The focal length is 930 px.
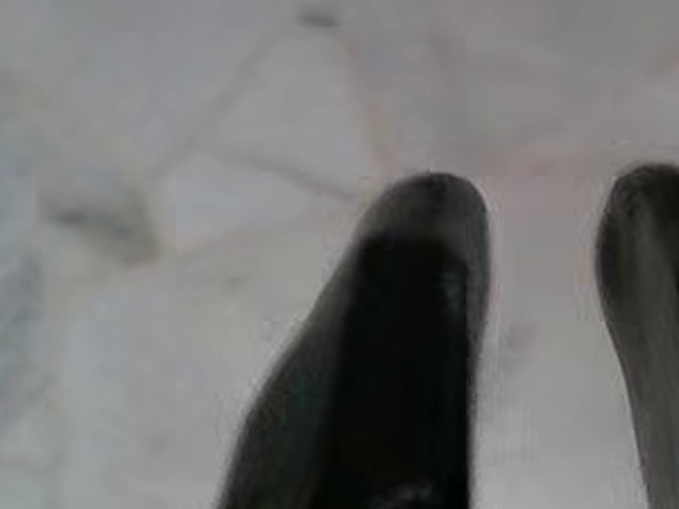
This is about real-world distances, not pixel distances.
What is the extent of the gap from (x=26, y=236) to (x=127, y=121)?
14.0cm

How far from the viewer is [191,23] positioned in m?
0.837

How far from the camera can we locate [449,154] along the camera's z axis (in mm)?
752

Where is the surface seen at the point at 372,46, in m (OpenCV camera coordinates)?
(0.028, -0.180, 0.787)

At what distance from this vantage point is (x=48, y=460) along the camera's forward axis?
2.841ft

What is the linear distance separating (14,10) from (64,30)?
58 millimetres

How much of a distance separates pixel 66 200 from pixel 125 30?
0.162m

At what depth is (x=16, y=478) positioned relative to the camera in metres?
0.877

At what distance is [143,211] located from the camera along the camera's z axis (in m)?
0.844

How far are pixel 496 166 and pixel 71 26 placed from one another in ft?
1.386

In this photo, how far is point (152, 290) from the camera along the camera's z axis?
2.744 feet

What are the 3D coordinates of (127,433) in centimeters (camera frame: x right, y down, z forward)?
(-17.5, 14.9, 83.7)

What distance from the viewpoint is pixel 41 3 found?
0.883 meters

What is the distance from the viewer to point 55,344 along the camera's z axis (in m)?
0.867

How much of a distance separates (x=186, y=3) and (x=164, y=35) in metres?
0.035

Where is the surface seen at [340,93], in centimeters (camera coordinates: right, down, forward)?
(0.2, -13.8, 79.2)

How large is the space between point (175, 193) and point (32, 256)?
0.485 ft

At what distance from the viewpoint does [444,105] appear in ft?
2.499
